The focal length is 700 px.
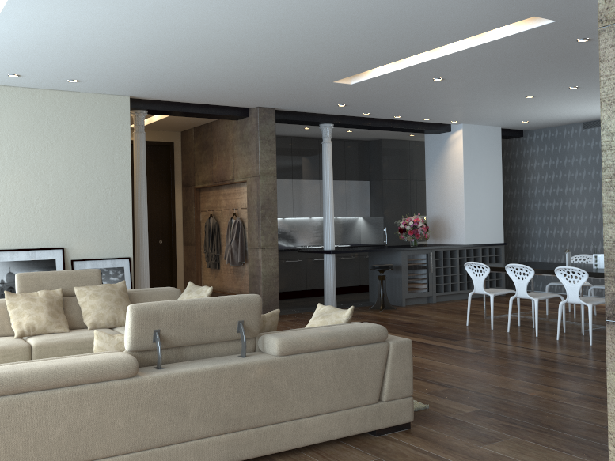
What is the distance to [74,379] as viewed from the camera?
3479mm

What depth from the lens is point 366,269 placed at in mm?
13494

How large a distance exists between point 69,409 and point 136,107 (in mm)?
6323

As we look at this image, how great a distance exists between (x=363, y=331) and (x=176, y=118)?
7.17m

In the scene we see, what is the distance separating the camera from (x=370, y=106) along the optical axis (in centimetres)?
987

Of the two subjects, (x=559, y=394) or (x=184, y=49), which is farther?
(x=184, y=49)

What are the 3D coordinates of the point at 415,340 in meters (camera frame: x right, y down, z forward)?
(1.22, 1.25, 7.95)

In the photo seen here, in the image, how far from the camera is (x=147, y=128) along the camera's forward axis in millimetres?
11813

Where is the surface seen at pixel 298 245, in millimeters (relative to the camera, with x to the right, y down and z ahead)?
(-165, 290, 13637)

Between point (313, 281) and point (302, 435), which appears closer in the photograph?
point (302, 435)

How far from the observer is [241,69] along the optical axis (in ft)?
24.3

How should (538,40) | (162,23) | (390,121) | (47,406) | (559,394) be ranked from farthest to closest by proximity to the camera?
(390,121)
(538,40)
(162,23)
(559,394)
(47,406)

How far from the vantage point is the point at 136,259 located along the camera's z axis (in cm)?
937

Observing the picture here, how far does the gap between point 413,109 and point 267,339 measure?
6.74 meters

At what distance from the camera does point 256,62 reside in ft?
23.2

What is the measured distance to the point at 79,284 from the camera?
7.07m

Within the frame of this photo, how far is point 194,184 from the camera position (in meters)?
11.8

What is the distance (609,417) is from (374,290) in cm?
942

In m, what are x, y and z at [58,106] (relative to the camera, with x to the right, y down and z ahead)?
(-2.93, -1.47, 8.42)

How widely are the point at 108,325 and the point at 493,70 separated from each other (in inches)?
190

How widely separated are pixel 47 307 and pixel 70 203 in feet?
7.07

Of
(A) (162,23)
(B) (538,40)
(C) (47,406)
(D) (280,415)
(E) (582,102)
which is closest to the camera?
(C) (47,406)

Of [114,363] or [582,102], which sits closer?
[114,363]
